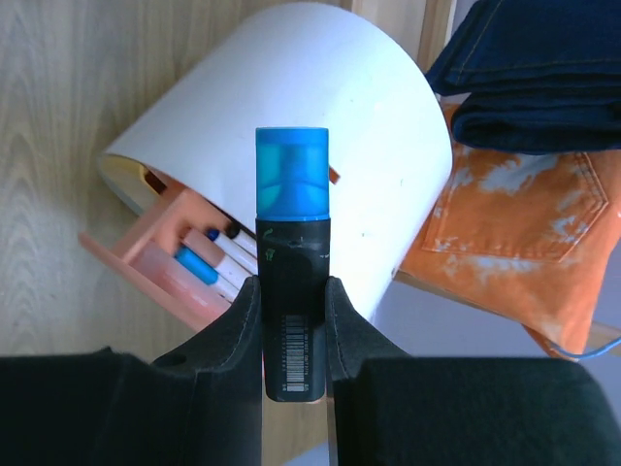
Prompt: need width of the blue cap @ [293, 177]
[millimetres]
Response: 25 mm

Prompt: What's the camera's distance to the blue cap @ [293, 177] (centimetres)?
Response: 13.2 cm

